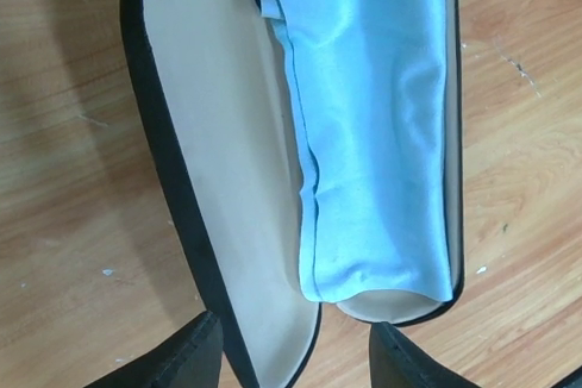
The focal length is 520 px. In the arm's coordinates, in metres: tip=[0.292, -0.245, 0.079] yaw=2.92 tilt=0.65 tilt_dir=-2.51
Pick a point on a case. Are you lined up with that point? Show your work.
Case: pixel (204, 55)
Spot straight below the gripper: (237, 263)
Gap right in the image ~ -0.009 m
Gap up in the image ~ 0.071 m
Image right, in the arm's axes = (cos(yaw), sin(yaw)) = (cos(2.92), sin(2.92)) = (-0.976, 0.220)
Image up, in the arm's axes = (-sin(yaw), cos(yaw)) = (-0.220, -0.976)
Move = gap right * image right + gap up * image up = -0.009 * (-0.976, 0.220) + 0.071 * (-0.220, -0.976) = (-0.007, -0.071) m
Goal = tip + move = (0.292, -0.245) + (-0.007, -0.071) = (0.285, -0.316) m
Distance to move = sqrt((-0.007)**2 + (-0.071)**2) = 0.071 m
Lined up (within 0.02 m)? 0.071 >= 0.02, so no
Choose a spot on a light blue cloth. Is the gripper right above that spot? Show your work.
Light blue cloth: pixel (358, 19)
Spot straight below the gripper: (237, 263)
Gap right in the image ~ 0.044 m
Gap up in the image ~ 0.083 m
Image right, in the arm's axes = (cos(yaw), sin(yaw)) = (cos(2.92), sin(2.92)) = (-0.976, 0.220)
Image up, in the arm's axes = (-sin(yaw), cos(yaw)) = (-0.220, -0.976)
Move = gap right * image right + gap up * image up = 0.044 * (-0.976, 0.220) + 0.083 * (-0.220, -0.976) = (-0.061, -0.071) m
Goal = tip + move = (0.292, -0.245) + (-0.061, -0.071) = (0.231, -0.316) m
Distance to move = sqrt((-0.061)**2 + (-0.071)**2) = 0.094 m
Lined up (within 0.02 m)? 0.094 >= 0.02, so no
